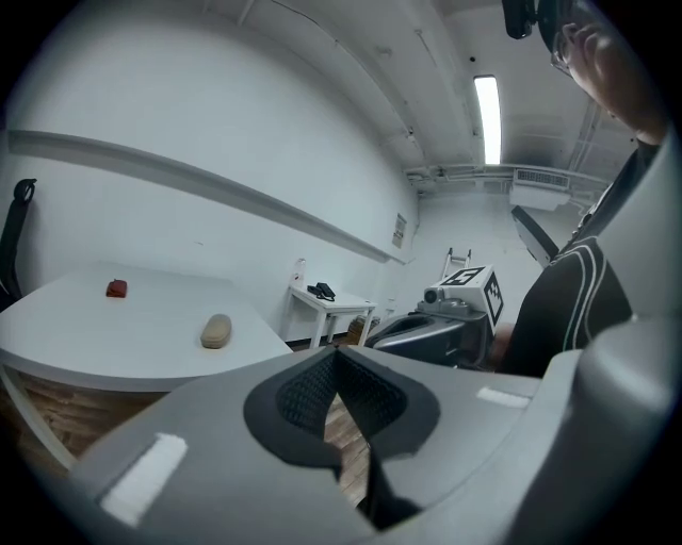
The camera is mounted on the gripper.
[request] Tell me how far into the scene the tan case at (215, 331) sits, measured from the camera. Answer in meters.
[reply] 0.381 m
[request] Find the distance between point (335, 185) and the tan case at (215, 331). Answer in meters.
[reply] 1.596 m
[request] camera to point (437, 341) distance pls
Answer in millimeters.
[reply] 143 mm
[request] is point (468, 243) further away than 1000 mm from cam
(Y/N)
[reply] Y
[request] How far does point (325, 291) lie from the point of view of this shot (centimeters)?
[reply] 146.7 cm
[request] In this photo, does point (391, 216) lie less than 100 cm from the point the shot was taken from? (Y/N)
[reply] N
